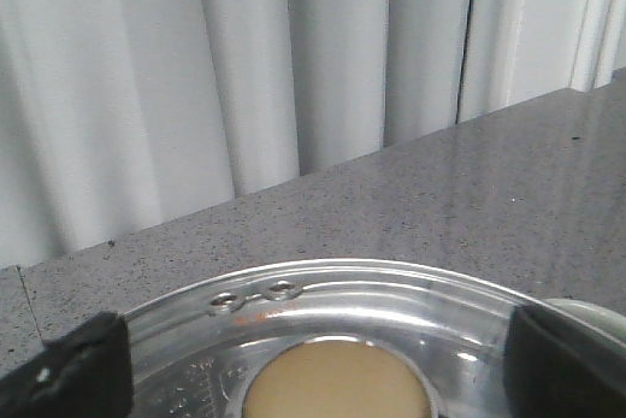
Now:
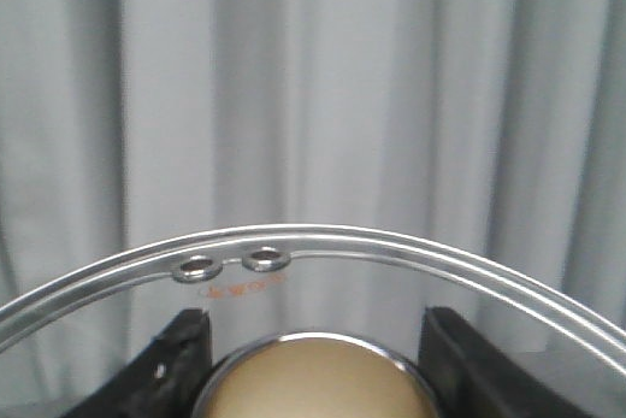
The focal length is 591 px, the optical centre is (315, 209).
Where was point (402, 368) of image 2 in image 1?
moved
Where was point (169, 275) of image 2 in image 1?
moved
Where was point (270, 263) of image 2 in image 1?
moved
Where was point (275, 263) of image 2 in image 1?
moved
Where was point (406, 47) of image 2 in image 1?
out of view
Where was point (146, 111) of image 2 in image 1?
out of view
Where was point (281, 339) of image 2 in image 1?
moved
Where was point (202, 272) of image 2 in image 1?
moved
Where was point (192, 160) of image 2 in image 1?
out of view
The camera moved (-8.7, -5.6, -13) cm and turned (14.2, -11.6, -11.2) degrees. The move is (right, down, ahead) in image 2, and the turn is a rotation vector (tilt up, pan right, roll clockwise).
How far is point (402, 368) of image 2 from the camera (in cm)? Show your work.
Same point in image 1: it moved, so can't triangulate
Depth ≈ 9.1 cm
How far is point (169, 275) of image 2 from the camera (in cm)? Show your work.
Same point in image 1: it moved, so can't triangulate
Depth ≈ 19.8 cm
